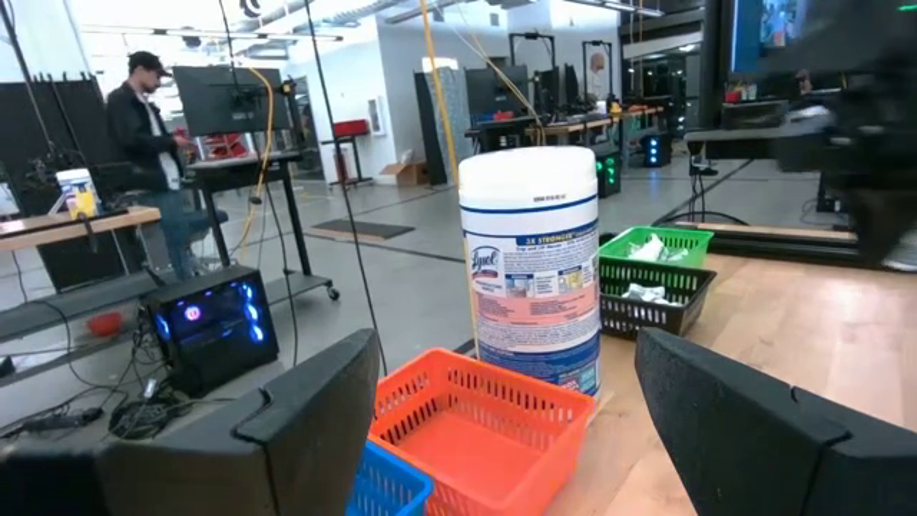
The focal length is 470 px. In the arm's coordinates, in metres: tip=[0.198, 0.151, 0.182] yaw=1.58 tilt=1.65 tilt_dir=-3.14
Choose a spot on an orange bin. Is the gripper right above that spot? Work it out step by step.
Orange bin: at (485, 424)
Where the gripper would land: below the image
Offset right in the image ≈ -0.015 m
Offset up in the image ≈ 0.227 m
Image right, in the arm's axes = (cos(yaw), sin(yaw)) = (cos(1.58), sin(1.58)) = (-0.009, 1.000)
Image up, in the arm's axes = (-sin(yaw), cos(yaw)) = (-1.000, -0.009)
Move = offset right × image right + offset up × image up = -0.015 × (-0.009, 1.000) + 0.227 × (-1.000, -0.009) = (-0.227, -0.017) m
Goal = tip + move = (0.198, 0.151) + (-0.227, -0.017) = (-0.029, 0.134) m
Length of the move = √((-0.227)² + (-0.017)²) = 0.228 m
Lined up (within 0.02 m)? 0.228 ≥ 0.02, so no
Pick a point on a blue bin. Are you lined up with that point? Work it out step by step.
Blue bin: at (393, 488)
Where the gripper would land: below the image
Offset right in the image ≈ -0.070 m
Offset up in the image ≈ 0.126 m
Image right, in the arm's axes = (cos(yaw), sin(yaw)) = (cos(1.58), sin(1.58)) = (-0.009, 1.000)
Image up, in the arm's axes = (-sin(yaw), cos(yaw)) = (-1.000, -0.009)
Move = offset right × image right + offset up × image up = -0.070 × (-0.009, 1.000) + 0.126 × (-1.000, -0.009) = (-0.125, -0.071) m
Goal = tip + move = (0.198, 0.151) + (-0.125, -0.071) = (0.073, 0.080) m
Length of the move = √((-0.125)² + (-0.071)²) = 0.144 m
Lined up (within 0.02 m)? 0.144 ≥ 0.02, so no
